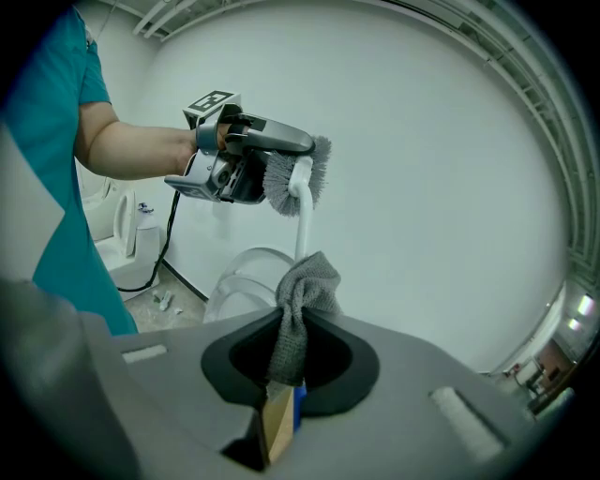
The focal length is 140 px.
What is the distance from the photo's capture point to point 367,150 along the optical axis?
0.504 meters

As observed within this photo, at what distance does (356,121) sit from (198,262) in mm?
1264

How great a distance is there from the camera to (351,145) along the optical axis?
20.31 inches

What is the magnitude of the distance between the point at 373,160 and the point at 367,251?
1.286 ft

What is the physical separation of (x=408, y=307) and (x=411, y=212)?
0.489 m

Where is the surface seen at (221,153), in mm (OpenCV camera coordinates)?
(-98, -106, 152)

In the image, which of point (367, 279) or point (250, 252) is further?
point (367, 279)

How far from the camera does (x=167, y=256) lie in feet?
3.490

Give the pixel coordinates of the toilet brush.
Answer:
[301,208]

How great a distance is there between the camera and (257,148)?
15.7cm

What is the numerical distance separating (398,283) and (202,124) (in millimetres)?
834

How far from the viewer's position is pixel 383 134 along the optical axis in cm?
46.6

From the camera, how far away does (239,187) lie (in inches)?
7.77

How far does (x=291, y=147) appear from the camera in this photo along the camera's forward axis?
15.0cm

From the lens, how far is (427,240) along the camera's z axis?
0.511 m

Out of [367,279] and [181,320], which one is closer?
[367,279]

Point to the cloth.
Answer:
(307, 285)

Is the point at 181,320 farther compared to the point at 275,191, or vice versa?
the point at 181,320

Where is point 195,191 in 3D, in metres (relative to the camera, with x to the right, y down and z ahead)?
(-0.135, -0.059, 0.158)
